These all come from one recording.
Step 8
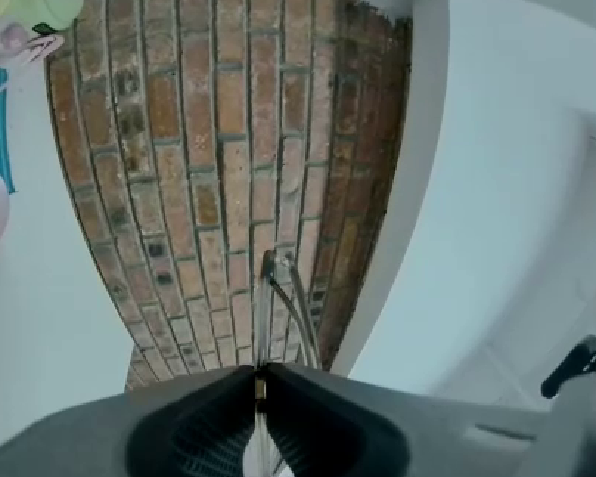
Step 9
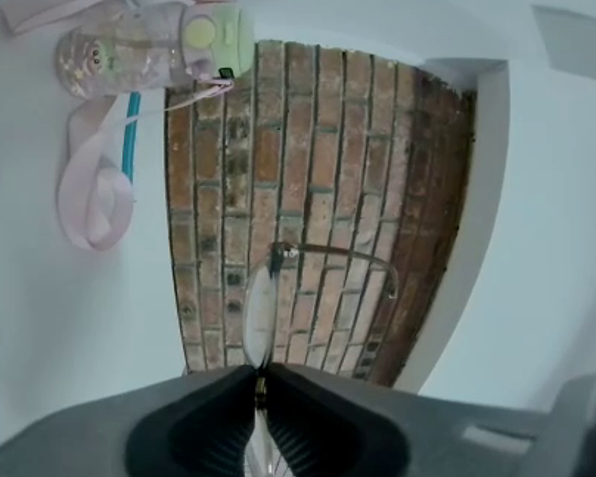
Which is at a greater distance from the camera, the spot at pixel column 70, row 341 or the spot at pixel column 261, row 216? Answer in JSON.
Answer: {"estimate": "spot at pixel column 261, row 216"}
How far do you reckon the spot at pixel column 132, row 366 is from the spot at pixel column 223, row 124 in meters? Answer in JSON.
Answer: {"estimate_m": 0.480}
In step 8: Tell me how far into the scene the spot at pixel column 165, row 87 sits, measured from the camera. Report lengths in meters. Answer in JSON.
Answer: {"estimate_m": 0.301}
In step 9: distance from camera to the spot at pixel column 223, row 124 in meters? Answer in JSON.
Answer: {"estimate_m": 0.404}
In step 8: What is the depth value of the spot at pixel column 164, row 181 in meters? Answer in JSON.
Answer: {"estimate_m": 0.366}
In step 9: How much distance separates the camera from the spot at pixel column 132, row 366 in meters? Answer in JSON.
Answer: {"estimate_m": 0.272}
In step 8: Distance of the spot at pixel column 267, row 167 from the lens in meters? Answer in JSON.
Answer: {"estimate_m": 0.437}
